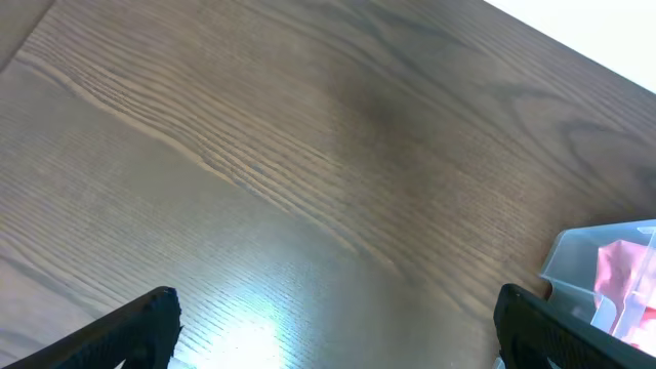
**Left or right of the claw is the pink garment at (x=620, y=283)? Tell me briefly.**
Hmm, right.

**Compute the distance along the gripper's forward axis from the finger tips to the pink garment at (x=620, y=283). Round it. Tell me briefly.**
17 cm forward.

